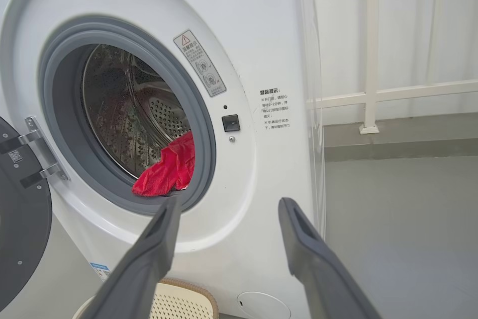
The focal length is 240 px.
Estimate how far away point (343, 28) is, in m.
0.837
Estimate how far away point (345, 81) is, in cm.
91.4
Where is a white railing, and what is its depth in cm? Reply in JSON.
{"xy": [368, 100], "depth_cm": 89.2}
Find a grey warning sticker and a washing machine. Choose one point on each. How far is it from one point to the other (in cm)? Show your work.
Grey warning sticker: pixel (187, 43), depth ≈ 28.0 cm
Washing machine: pixel (111, 67), depth ≈ 57.1 cm
Gap in the image plane ≈ 23.5 cm
Depth gap = 57.1 - 28.0 = 29.1 cm
Straight-line distance = sqrt(gap in the image plane^2 + depth gap^2) = sqrt(23.5^2 + 29.1^2) = 37.4 cm
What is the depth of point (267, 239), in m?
0.365
